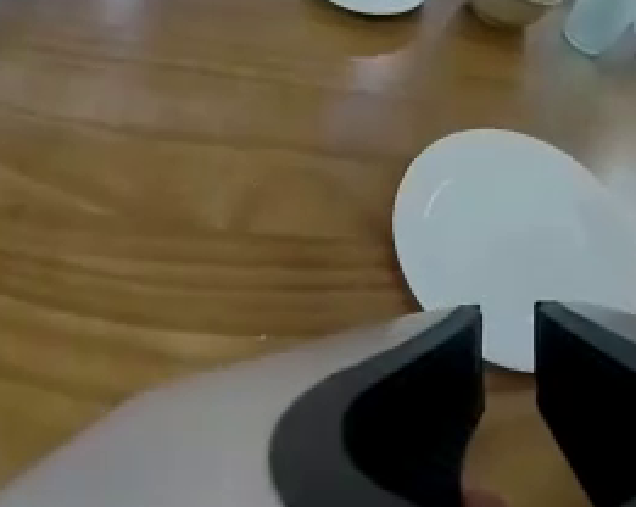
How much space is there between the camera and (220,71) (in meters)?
0.241

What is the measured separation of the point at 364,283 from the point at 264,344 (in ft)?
0.169

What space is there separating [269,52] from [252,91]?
0.138ft

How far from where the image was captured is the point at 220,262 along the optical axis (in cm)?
18.8

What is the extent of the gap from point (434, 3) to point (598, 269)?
298 millimetres

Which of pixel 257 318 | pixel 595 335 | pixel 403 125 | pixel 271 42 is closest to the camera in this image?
pixel 595 335

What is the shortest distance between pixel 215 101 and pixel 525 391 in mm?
233

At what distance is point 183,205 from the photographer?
200mm

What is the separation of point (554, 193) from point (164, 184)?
8.83 inches

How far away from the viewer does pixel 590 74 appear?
0.883 feet

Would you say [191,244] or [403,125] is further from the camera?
[403,125]

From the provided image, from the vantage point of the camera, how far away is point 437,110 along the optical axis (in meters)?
0.234

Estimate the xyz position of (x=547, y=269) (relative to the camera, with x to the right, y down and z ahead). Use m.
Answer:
(0.120, 0.015, 0.179)

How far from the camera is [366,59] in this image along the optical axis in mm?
254

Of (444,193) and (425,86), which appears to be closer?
(444,193)

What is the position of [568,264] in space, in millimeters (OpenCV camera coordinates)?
(136, 14, 179)

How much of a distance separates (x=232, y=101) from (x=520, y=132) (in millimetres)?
198

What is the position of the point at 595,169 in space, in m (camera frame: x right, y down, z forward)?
(0.200, -0.054, 0.215)

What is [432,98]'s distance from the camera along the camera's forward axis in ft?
0.784

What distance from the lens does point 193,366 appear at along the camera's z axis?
0.170m

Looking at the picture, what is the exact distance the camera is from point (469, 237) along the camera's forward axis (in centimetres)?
18.7

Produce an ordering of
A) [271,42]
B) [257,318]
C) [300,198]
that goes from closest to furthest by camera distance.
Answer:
[257,318], [300,198], [271,42]

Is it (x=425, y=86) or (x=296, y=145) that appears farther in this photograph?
(x=425, y=86)
